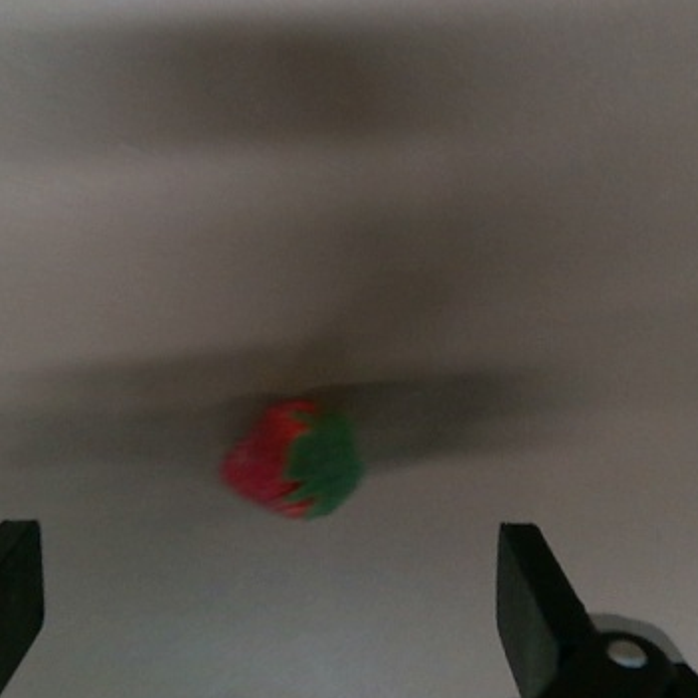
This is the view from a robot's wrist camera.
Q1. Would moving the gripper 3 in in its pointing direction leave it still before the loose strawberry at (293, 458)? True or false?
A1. false

